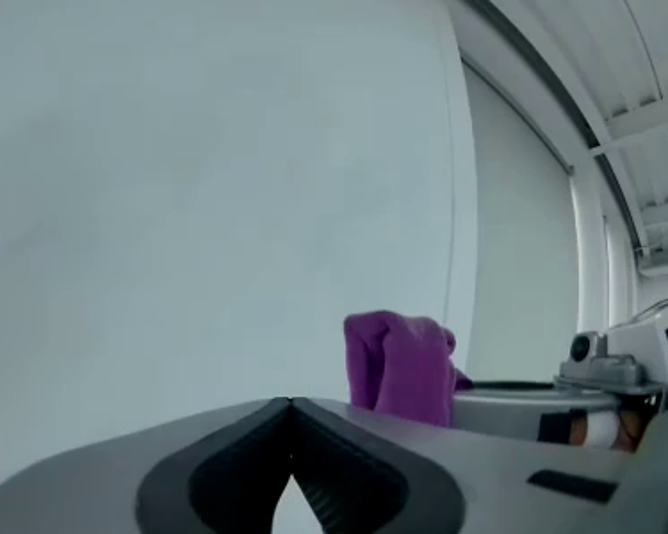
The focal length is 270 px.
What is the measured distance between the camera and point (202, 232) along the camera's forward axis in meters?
0.34

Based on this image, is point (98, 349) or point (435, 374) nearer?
point (435, 374)

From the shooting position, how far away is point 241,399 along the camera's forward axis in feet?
1.12

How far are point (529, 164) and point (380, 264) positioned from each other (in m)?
1.38

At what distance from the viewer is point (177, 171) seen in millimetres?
331

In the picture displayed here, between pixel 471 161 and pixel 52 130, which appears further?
pixel 471 161

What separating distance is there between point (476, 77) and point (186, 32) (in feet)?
4.59

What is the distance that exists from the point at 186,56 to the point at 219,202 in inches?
11.31

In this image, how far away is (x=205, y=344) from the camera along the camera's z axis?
328 mm

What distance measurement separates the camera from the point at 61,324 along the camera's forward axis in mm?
235

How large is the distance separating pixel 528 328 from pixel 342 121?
1110 millimetres

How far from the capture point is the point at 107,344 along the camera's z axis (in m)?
0.26

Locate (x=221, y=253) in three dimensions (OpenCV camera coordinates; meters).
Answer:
(-0.156, -0.019, 0.352)

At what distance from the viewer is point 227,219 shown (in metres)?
0.36

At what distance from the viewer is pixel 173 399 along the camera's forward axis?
297 mm

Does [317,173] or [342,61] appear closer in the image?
[317,173]

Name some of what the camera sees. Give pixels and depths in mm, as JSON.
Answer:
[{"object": "cloth", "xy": [398, 364], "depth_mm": 126}]

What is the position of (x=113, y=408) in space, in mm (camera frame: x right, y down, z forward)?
(-283, 191, 255)
